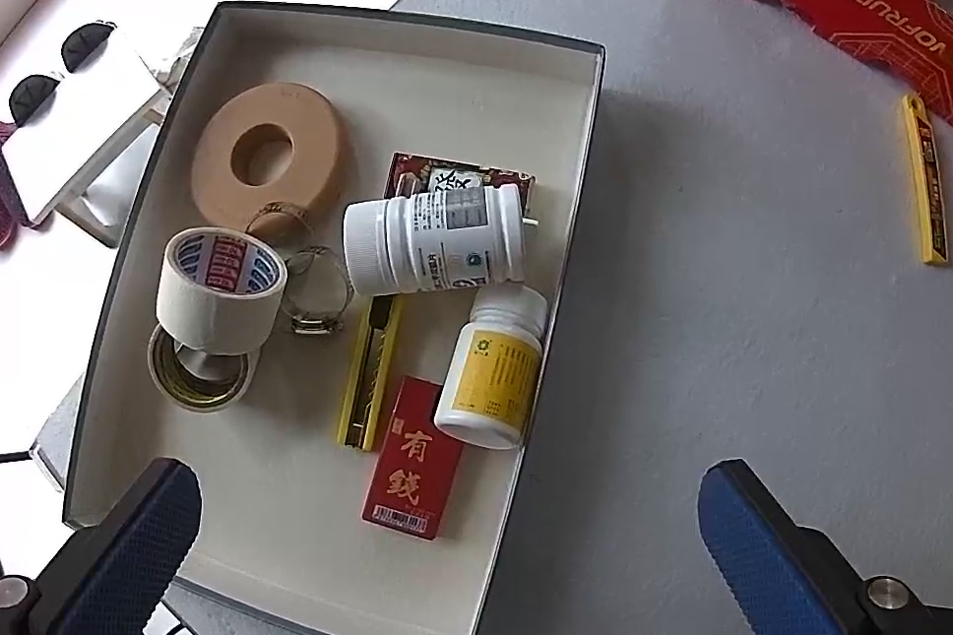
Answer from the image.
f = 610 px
Query: Going from the bottom of the image toward the top, which do you get to later: the tape roll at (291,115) or the white bottle at (439,240)?
Result: the tape roll
Query: Starting from the centre of the picture, which direction leads toward the tape roll, left or right?
Result: left
Query: Would a gripper moving from the tape roll to the white bottle at (439,240) need to go leftward in the frame?
Result: no
